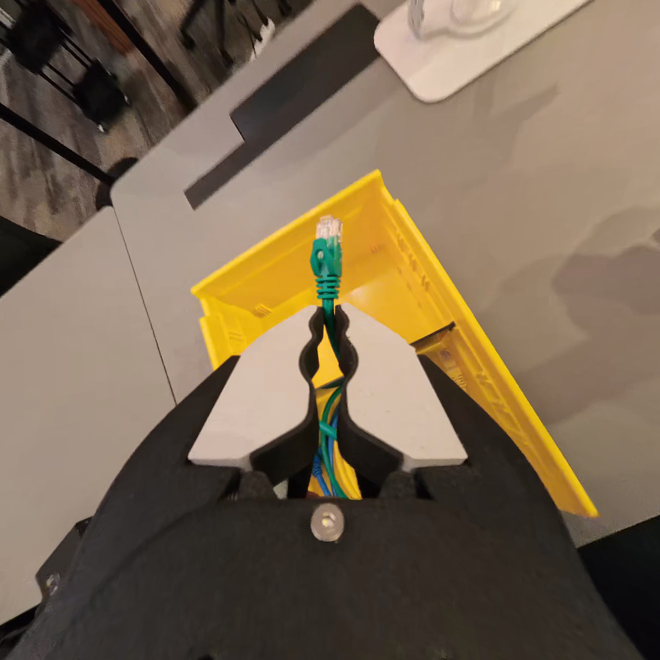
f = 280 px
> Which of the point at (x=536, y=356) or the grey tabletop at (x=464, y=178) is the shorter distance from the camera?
The point at (x=536, y=356).
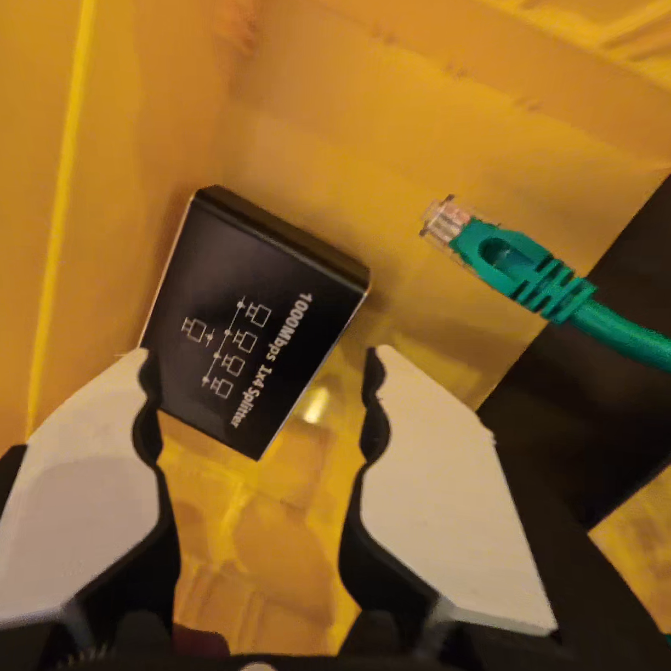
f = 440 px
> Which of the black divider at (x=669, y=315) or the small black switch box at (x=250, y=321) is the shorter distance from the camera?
The black divider.
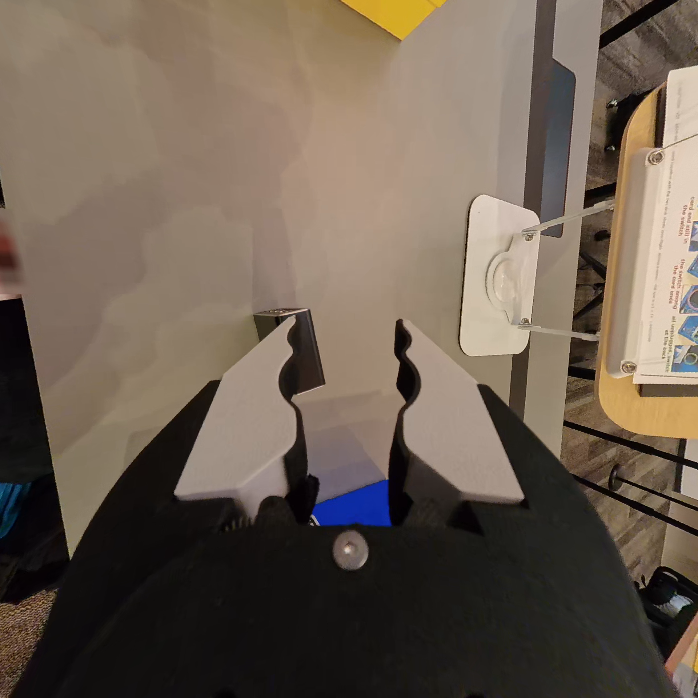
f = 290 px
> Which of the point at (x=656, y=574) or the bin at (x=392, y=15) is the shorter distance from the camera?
The bin at (x=392, y=15).
